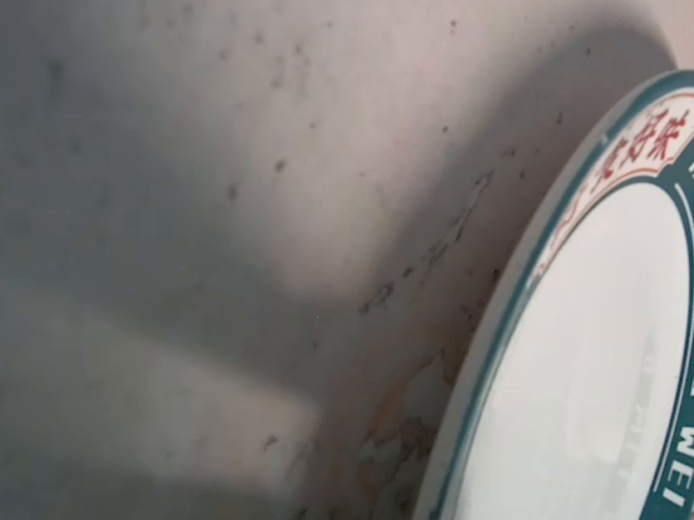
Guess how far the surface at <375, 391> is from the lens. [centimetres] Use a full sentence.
From where the picture was taken, the surface at <375, 391> is about 9.0 cm away.
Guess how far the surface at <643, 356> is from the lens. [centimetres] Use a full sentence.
From where the picture was taken, the surface at <643, 356> is about 15.6 cm away.
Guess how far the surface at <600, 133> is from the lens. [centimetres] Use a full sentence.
From where the picture was taken, the surface at <600, 133> is about 8.2 cm away.
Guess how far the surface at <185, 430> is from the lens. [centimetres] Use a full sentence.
From where the picture was taken, the surface at <185, 430> is about 6.9 cm away.
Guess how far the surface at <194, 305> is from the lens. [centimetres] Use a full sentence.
From where the picture was taken, the surface at <194, 305> is about 6.7 cm away.
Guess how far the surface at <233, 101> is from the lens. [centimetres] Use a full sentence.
From where the picture was taken, the surface at <233, 101> is about 6.4 cm away.
